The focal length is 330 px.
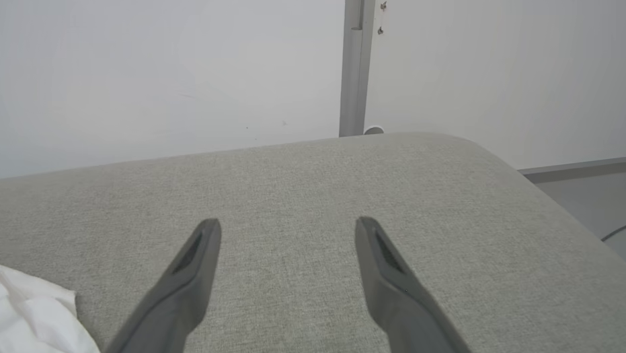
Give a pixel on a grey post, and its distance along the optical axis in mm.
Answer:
(356,30), 562 mm

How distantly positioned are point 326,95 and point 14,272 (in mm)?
461

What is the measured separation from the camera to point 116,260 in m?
0.238

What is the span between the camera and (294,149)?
391 millimetres

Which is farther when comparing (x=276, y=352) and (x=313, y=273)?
(x=313, y=273)

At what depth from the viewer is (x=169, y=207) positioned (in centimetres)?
29.1

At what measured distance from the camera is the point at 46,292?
0.211 m

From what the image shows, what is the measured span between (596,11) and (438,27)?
1.058 feet

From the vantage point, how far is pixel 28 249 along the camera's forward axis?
0.796ft

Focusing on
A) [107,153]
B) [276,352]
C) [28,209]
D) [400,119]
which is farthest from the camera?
[400,119]

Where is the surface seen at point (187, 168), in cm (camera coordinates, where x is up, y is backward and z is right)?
(0.8, -34.9, -13.6)

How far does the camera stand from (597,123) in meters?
0.804

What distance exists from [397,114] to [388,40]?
149 mm

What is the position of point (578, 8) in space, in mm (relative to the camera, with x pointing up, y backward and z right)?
(314, -639, 496)

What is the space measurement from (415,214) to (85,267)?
268 millimetres

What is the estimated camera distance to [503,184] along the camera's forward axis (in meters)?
0.350

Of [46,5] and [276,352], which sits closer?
[276,352]

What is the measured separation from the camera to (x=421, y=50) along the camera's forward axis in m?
0.620
